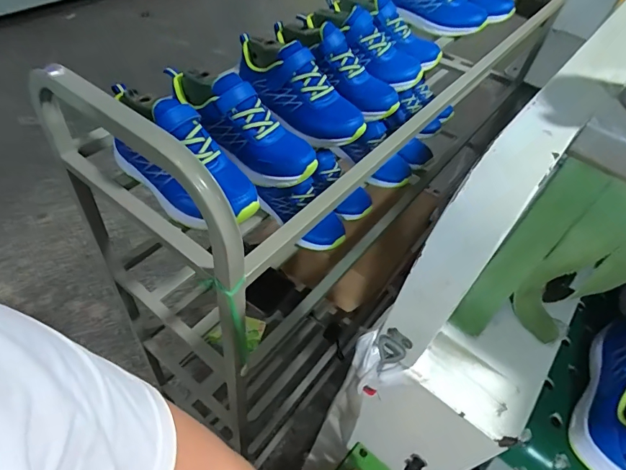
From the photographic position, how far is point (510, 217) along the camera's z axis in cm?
25.8

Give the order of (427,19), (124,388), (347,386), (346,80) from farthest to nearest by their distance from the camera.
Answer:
1. (427,19)
2. (346,80)
3. (347,386)
4. (124,388)

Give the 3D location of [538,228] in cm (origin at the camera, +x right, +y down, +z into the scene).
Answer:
(19.9, -0.6, 37.4)

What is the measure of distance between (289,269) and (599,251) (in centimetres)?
62.6

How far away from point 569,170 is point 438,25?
1.881ft

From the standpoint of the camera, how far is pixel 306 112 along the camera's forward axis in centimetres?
50.7

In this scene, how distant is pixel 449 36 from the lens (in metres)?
0.804

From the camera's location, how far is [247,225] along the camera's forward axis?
2.426 ft

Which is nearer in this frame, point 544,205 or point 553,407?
point 544,205

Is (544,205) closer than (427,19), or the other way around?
(544,205)

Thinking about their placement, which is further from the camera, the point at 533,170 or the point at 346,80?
the point at 346,80

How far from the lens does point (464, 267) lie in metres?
0.275

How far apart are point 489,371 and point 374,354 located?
0.355ft

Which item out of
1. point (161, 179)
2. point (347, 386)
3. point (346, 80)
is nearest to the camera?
point (161, 179)

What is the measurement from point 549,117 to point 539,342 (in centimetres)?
22.5

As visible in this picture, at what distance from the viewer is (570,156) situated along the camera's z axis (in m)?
0.337

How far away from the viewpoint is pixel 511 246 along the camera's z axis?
39.7 cm

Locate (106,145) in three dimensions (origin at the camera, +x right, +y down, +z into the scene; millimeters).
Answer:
(-262, -114, 501)

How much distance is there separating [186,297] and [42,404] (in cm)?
69.5

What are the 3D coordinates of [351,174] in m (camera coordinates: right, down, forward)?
(0.045, -0.073, 0.493)

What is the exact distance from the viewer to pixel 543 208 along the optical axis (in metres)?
0.368

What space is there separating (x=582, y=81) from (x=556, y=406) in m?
0.310

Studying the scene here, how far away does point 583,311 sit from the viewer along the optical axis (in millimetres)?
518
